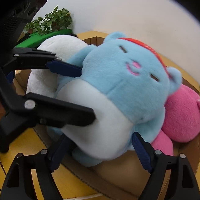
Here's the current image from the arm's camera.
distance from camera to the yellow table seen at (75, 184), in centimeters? roughly 11.8 centimeters
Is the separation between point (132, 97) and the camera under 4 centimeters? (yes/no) no
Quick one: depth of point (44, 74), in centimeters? roughly 13.7 centimeters
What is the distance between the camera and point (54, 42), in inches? roughly 5.5 inches
